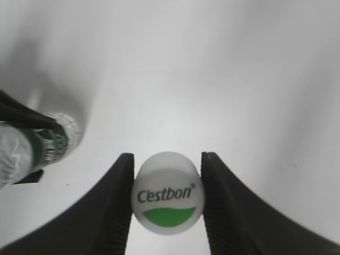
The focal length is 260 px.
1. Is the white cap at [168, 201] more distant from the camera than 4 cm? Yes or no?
yes
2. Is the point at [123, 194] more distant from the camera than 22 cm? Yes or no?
no
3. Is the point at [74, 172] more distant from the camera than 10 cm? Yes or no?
yes
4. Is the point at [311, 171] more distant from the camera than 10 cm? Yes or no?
yes
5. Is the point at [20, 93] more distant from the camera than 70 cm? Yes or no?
no
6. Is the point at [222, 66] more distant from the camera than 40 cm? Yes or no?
no
